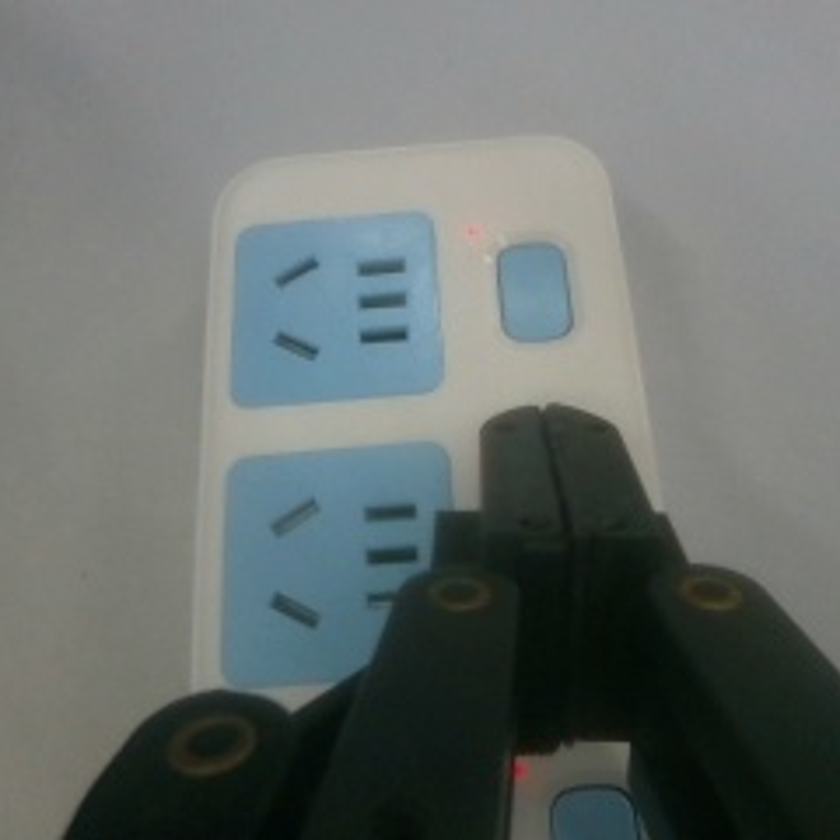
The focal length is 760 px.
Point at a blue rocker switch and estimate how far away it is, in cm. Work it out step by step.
Pixel: (533, 288)
Endpoints: (498, 296), (568, 288)
Apparent span = √((568 − 498)² + (296 − 288)²) = 70 px
Physical span ≈ 1.2 cm
Depth = focal length × physical span / apparent span = 760 × 1.2 / 70 = 13.0 cm
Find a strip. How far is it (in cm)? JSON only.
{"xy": [264, 183], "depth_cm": 13.5}
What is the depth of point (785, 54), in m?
0.177
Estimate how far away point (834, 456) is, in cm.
14.5
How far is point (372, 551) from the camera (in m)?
0.112
